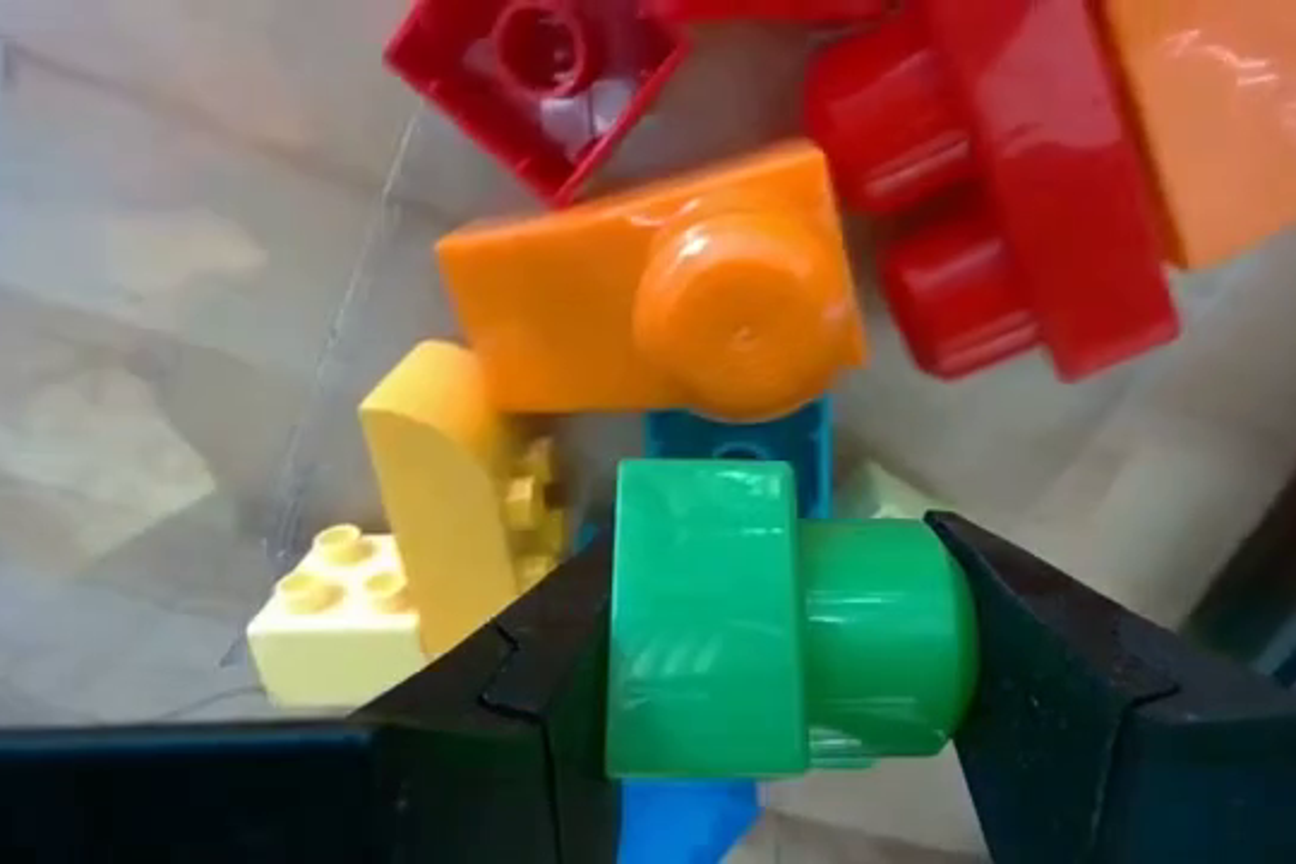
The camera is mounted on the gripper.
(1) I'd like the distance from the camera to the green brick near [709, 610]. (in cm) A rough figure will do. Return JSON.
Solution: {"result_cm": 8}
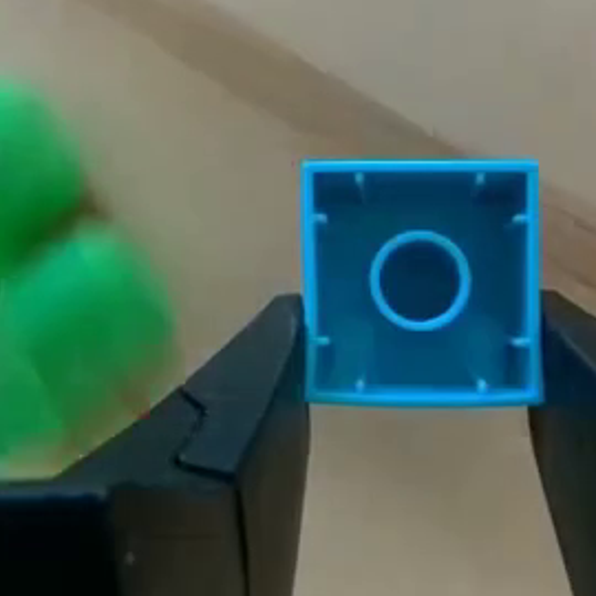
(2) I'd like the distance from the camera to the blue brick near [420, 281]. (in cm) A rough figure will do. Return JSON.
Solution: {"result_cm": 10}
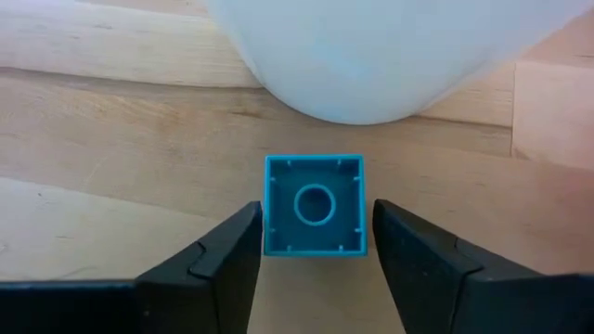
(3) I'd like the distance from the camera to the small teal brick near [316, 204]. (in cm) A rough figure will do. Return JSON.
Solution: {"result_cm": 10}
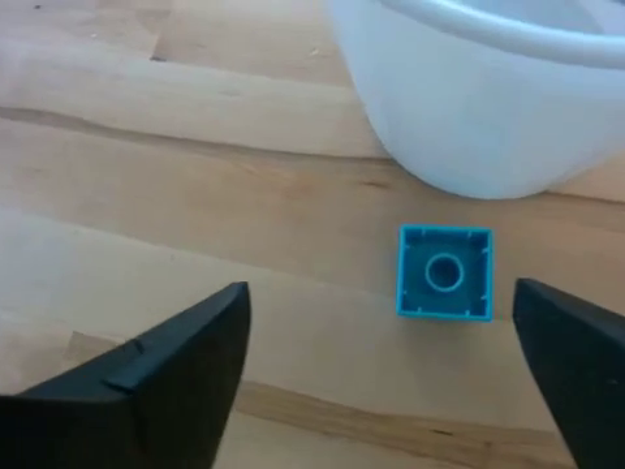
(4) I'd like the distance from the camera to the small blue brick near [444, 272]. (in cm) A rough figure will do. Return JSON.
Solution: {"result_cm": 15}
